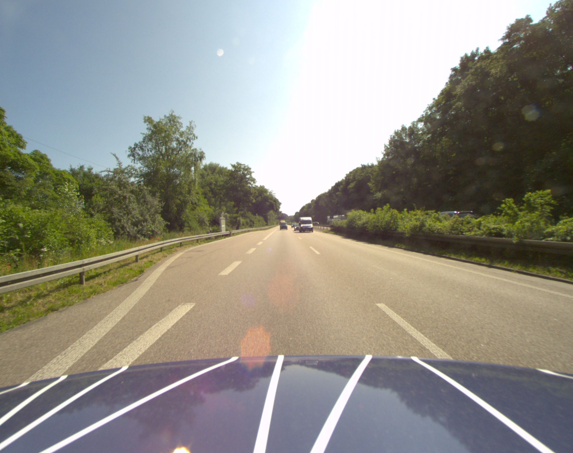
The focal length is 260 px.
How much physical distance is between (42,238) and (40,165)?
68.2ft

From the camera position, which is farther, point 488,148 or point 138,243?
point 488,148

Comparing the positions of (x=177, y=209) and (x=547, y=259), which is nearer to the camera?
(x=547, y=259)

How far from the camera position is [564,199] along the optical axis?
22138 mm

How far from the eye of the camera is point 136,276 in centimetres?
856

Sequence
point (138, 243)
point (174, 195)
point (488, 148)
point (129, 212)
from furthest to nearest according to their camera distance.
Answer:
point (488, 148) → point (174, 195) → point (129, 212) → point (138, 243)

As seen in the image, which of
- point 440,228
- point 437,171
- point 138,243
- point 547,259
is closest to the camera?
point 547,259

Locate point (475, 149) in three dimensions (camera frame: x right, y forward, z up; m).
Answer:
(25.13, 35.08, 10.24)

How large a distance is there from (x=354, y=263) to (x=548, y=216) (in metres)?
6.76

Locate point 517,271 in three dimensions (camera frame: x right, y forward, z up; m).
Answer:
(6.39, 7.32, -1.25)

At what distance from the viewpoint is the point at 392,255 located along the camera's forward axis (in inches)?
478

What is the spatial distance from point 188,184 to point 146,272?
17.3 metres

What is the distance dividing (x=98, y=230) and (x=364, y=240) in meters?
17.4

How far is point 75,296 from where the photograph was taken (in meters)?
6.15

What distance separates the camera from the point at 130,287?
24.4 feet

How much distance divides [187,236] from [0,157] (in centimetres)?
1353

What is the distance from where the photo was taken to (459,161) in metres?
36.0

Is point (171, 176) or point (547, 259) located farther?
point (171, 176)

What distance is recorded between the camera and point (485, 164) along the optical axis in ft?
100

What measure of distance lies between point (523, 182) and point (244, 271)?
1057 inches

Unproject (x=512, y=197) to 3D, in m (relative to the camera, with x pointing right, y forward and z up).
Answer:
(23.55, 27.52, 3.04)

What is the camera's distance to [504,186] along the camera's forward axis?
29.5 metres

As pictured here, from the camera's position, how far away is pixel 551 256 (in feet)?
22.3
